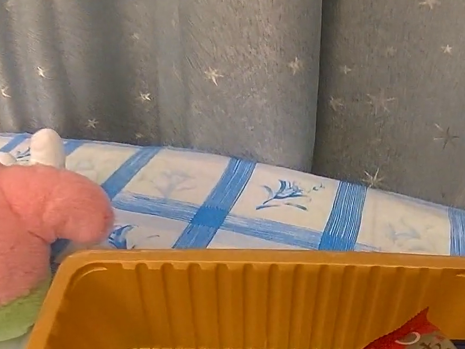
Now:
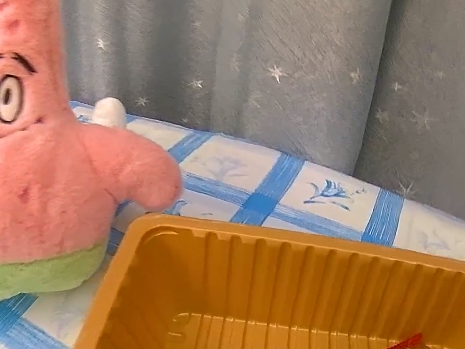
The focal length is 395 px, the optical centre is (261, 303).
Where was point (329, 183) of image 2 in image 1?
[283, 183]
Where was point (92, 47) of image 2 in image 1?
[34, 76]
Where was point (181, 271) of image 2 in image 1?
[119, 306]
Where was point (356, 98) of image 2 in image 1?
[299, 89]
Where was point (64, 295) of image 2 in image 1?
[15, 342]
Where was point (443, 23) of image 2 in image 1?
out of view
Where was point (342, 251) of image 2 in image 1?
[284, 264]
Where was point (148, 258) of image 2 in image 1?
[80, 299]
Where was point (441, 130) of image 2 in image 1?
[400, 109]
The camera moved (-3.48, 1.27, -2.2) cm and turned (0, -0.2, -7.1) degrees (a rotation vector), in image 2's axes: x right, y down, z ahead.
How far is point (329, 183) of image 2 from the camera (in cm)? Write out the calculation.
Match in image 1: (283, 183)
Lens distortion: too large to triangulate
Depth ≈ 40.5 cm
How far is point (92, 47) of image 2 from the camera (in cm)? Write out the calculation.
Match in image 1: (34, 76)
Lens distortion: too large to triangulate
Depth ≈ 44.1 cm
